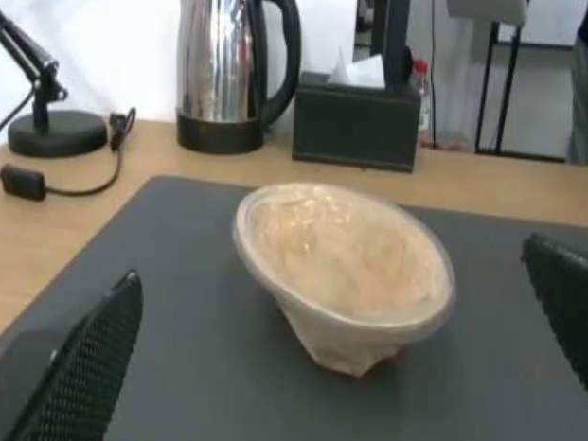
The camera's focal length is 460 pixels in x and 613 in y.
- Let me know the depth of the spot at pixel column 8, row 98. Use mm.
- 896 mm
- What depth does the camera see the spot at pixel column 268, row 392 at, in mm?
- 307 mm
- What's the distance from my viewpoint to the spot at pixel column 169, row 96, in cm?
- 88.6 cm
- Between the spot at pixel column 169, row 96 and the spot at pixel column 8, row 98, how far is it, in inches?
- 12.5 in
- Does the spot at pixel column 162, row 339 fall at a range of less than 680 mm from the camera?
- yes
